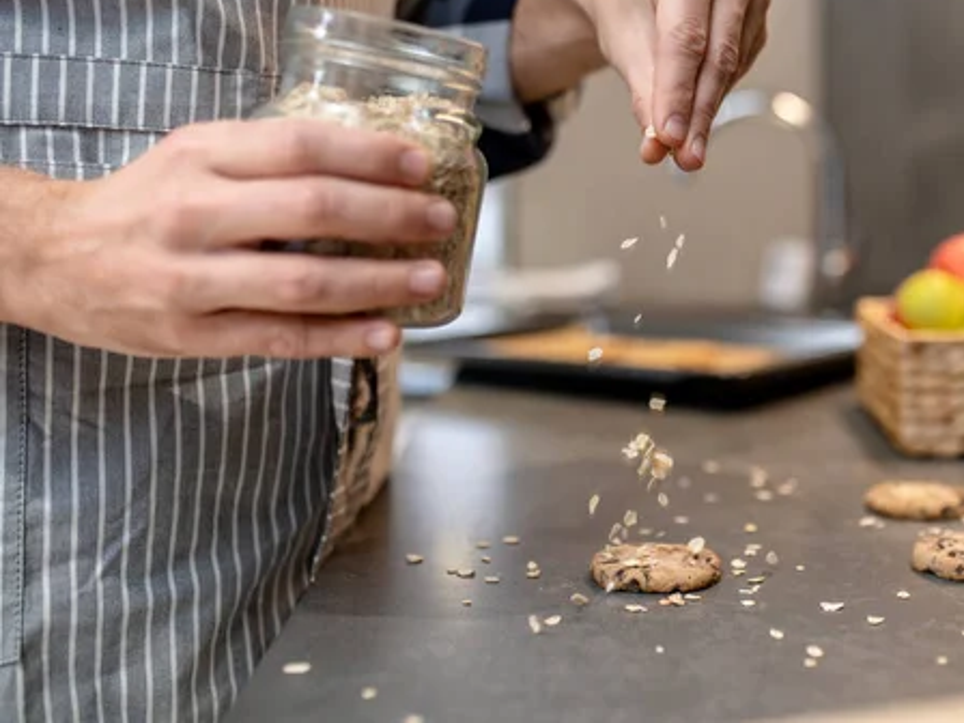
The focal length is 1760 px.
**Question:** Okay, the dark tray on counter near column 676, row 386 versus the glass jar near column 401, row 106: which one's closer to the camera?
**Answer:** The glass jar.

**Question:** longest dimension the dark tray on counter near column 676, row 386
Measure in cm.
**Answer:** 37.9 centimeters.

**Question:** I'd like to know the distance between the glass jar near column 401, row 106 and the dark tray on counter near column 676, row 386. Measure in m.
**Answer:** 0.631 meters.

